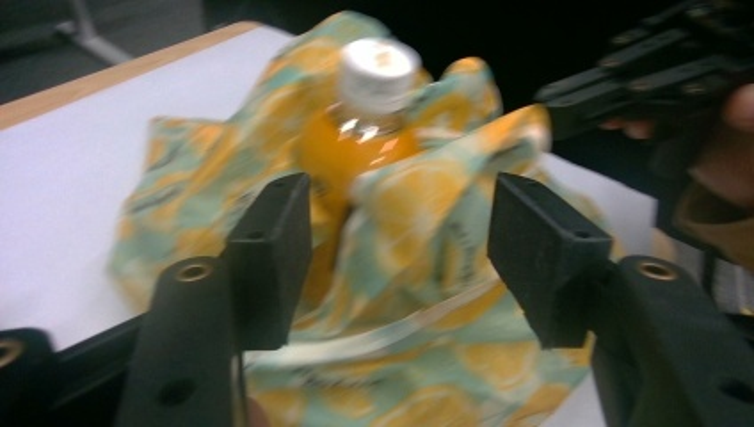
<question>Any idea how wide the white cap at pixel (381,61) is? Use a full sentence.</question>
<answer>A grasp on the white cap at pixel (381,61) requires a jaw opening of about 2.9 cm.</answer>
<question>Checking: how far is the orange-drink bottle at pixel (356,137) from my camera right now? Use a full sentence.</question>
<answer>The range from the camera to the orange-drink bottle at pixel (356,137) is 16.2 cm.</answer>
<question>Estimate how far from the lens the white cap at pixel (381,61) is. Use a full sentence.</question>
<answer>The white cap at pixel (381,61) lies at roughly 15.0 cm from the camera.</answer>
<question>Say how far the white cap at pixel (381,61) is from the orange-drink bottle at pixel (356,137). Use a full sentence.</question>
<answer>The straight-line distance between the white cap at pixel (381,61) and the orange-drink bottle at pixel (356,137) is 3.2 cm.</answer>
